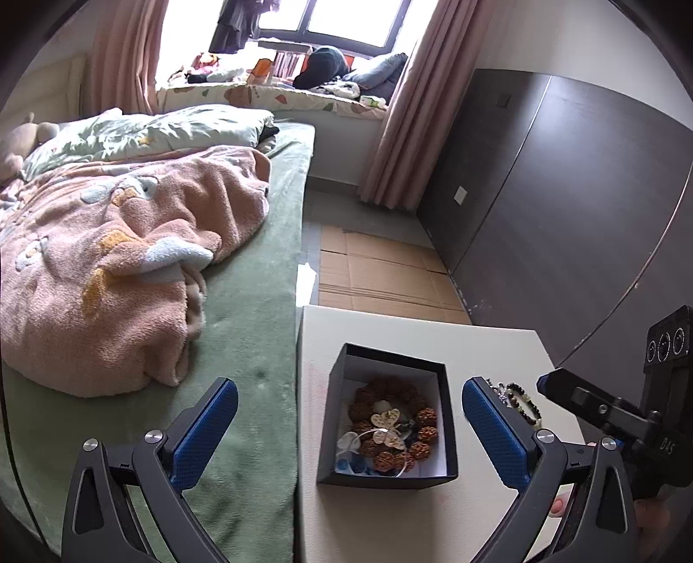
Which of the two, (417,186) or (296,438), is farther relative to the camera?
(417,186)

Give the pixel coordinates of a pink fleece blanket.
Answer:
(113, 269)

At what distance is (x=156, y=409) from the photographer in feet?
0.599

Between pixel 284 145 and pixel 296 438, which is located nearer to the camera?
pixel 296 438

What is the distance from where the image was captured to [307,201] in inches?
59.90

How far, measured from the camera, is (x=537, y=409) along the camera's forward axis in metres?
0.295

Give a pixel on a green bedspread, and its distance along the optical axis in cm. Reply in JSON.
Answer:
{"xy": [256, 303], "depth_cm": 30.8}

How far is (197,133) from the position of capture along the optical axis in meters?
0.525

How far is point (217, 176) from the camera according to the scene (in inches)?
13.87

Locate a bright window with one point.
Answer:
(341, 19)

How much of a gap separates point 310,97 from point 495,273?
1.382 metres

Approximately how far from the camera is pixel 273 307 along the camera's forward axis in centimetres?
31.3

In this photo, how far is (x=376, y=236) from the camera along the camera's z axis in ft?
4.681

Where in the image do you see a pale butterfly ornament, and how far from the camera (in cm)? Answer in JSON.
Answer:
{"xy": [385, 426], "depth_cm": 21.8}

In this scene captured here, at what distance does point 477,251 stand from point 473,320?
0.324 metres

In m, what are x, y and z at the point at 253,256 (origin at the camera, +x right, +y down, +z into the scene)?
(-0.138, -0.065, 0.366)

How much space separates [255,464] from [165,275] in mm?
199

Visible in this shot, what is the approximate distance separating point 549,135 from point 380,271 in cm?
98.1

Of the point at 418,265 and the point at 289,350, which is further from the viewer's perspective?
the point at 418,265

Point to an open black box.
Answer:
[387,476]

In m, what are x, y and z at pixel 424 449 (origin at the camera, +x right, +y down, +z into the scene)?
(0.065, 0.127, 0.196)

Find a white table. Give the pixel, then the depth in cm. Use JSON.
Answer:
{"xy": [381, 515], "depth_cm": 17.6}

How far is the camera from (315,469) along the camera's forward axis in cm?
19.6
